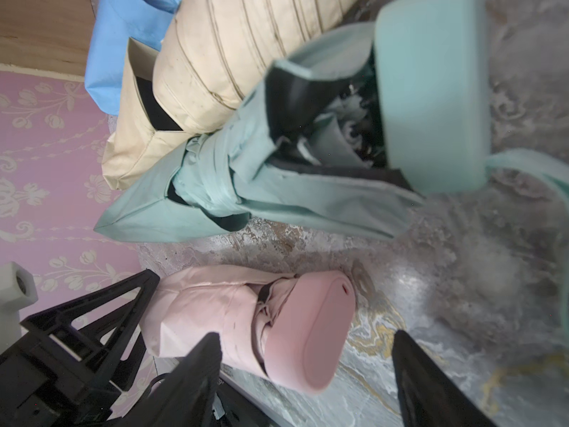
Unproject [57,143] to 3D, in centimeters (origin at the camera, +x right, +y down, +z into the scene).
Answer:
(-40.5, -11.8, 45.9)

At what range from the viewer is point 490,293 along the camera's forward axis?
0.085 m

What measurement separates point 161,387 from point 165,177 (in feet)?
0.423

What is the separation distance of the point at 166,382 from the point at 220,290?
0.086m

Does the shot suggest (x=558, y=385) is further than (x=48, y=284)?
No

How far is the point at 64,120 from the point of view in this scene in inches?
18.32

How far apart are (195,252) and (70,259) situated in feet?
1.146

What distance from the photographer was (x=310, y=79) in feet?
0.201

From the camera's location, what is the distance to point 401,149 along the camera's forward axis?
6.7cm

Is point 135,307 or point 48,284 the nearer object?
point 135,307

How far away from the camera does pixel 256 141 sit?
69mm

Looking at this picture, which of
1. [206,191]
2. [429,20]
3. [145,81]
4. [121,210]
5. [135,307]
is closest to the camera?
[429,20]

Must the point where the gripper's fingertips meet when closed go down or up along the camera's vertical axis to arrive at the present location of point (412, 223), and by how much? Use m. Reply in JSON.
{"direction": "up", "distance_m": 0.045}

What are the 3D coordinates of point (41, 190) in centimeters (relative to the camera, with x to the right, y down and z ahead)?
(-41.7, -3.8, 44.3)

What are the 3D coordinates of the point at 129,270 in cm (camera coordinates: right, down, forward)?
(-31.7, 10.8, 52.0)

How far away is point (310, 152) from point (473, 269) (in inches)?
3.04

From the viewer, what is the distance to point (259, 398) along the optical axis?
0.232 metres

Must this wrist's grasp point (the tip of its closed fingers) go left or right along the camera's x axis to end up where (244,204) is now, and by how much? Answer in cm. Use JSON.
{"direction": "left", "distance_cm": 2.6}

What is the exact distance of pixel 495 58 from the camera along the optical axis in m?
0.072

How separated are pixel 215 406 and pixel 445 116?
0.333 m

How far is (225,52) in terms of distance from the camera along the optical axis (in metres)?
0.106

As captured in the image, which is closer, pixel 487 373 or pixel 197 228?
pixel 487 373

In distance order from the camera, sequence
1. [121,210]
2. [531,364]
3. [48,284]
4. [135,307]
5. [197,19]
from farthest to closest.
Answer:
[48,284], [121,210], [135,307], [197,19], [531,364]

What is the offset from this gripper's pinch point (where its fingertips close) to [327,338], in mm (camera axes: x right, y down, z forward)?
(12, 3, 12)

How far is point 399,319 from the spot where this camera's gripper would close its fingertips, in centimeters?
5.2

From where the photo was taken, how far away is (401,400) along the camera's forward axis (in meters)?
0.089
